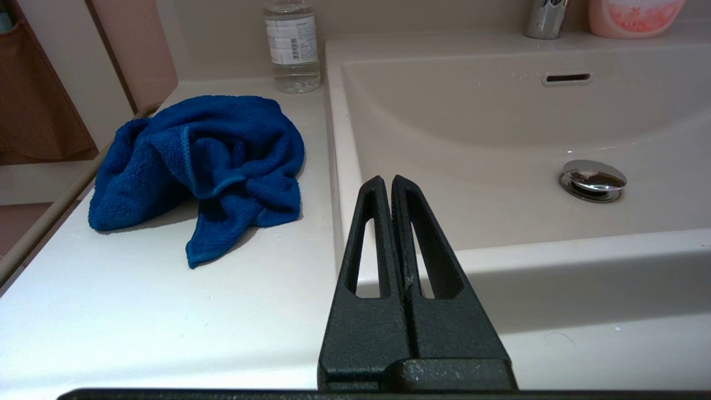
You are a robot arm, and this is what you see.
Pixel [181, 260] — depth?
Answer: ~24.1 cm
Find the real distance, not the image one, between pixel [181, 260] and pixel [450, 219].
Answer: ~24.2 cm
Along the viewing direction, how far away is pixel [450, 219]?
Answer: ~35.8 cm
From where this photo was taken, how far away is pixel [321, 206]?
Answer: ~28.1 cm
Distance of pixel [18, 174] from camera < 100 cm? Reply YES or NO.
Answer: YES
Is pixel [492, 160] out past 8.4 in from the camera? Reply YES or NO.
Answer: YES
